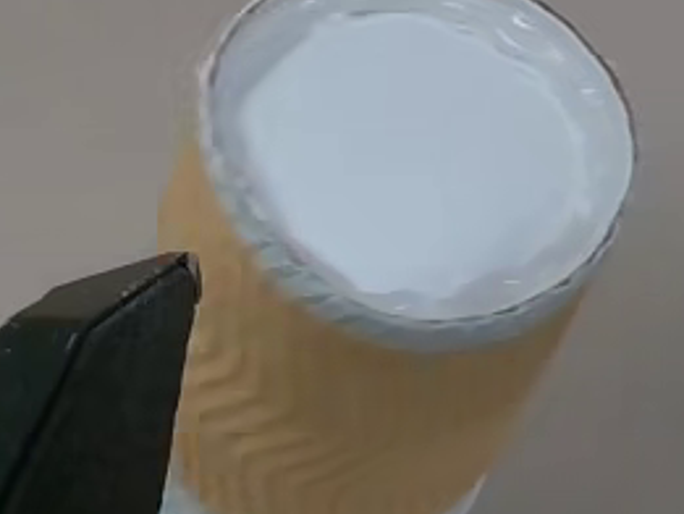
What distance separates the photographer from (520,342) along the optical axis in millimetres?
122

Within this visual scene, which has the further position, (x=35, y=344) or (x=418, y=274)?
(x=418, y=274)

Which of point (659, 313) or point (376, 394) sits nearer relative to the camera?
point (376, 394)

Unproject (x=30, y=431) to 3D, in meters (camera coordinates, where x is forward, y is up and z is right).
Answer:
(0.070, -0.011, -0.020)

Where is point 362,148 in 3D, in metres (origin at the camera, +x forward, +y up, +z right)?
(0.119, 0.013, 0.003)

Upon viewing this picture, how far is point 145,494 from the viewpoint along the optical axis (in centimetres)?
9.2

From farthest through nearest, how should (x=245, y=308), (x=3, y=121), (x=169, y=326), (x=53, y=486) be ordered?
(x=3, y=121), (x=245, y=308), (x=169, y=326), (x=53, y=486)

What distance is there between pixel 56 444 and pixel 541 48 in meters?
0.081

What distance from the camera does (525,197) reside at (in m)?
0.119

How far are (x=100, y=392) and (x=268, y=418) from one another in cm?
5.5

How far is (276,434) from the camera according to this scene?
13.4 centimetres

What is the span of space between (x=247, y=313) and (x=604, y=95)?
0.051 m

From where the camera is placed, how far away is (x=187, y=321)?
10.8 cm

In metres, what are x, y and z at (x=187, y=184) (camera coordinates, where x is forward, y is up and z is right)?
(0.125, 0.009, -0.018)

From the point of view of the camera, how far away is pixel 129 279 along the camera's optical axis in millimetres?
95

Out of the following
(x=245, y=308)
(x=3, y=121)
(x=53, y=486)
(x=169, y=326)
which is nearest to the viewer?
(x=53, y=486)

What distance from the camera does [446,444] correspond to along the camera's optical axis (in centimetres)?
13.9

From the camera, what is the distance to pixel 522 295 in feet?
0.373

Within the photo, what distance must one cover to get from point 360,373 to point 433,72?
0.123ft

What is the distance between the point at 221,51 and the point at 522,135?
3.7 cm

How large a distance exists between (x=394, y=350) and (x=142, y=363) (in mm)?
34

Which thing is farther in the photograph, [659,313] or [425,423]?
[659,313]

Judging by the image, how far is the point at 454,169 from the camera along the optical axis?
4.72 inches
